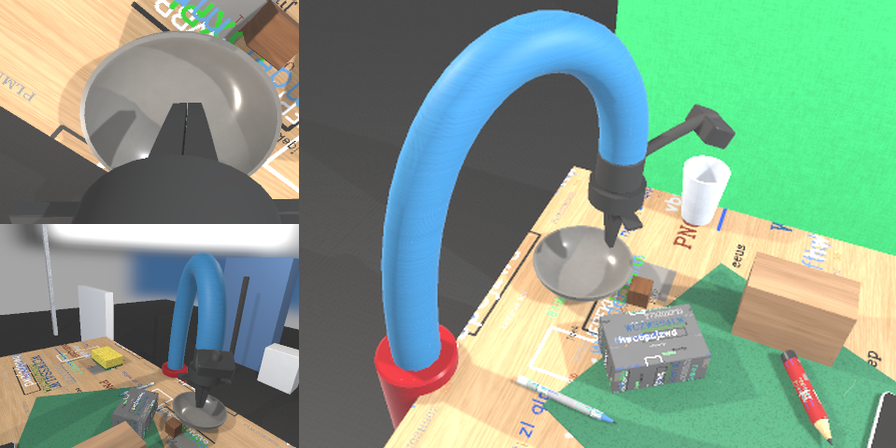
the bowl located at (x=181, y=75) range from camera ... 229 mm
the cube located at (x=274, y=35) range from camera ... 179 mm
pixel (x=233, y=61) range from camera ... 208 mm
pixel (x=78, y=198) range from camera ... 1455 mm
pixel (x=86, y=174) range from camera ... 1372 mm
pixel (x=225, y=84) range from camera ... 229 mm
